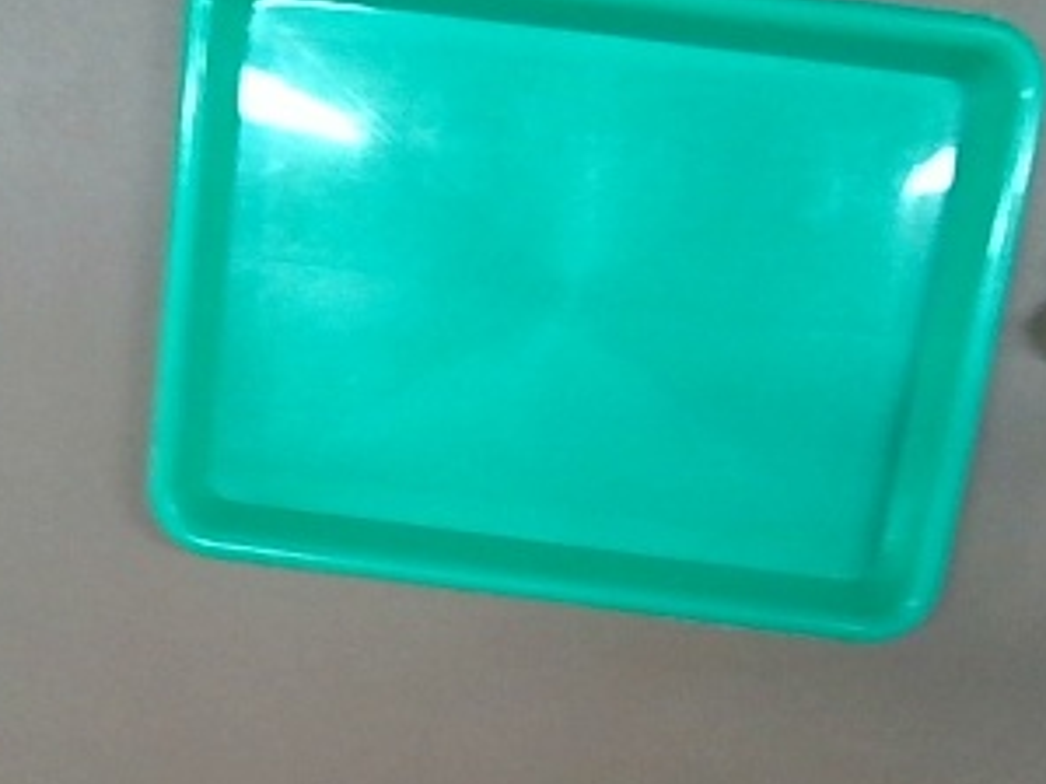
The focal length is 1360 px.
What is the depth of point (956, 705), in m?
0.61
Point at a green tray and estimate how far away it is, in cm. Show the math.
Pixel: (585, 285)
Edges: (172, 237), (995, 337)
Span in pixels = √((995 − 172)² + (337 − 237)²) = 829 px
Physical span ≈ 34.0 cm
Depth = focal length × physical span / span in pixels = 1360 × 34.0 / 829 = 55.8 cm
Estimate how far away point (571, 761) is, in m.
0.62
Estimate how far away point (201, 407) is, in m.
0.59
